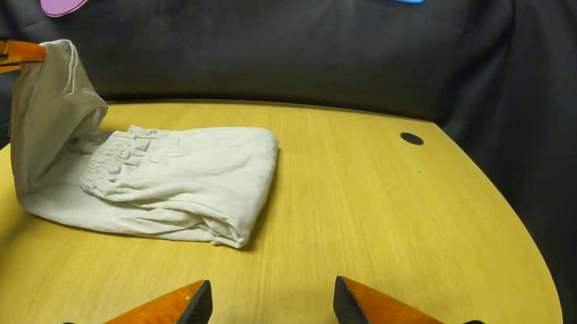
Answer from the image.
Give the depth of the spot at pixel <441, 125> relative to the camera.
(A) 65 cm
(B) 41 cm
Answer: A
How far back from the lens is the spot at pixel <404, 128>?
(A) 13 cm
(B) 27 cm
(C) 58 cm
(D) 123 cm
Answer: C
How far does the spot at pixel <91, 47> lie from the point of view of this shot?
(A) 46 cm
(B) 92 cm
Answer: A
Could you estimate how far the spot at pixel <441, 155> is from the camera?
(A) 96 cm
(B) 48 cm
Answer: B
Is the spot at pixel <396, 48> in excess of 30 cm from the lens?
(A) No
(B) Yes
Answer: B
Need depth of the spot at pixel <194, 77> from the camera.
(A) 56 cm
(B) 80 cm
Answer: A
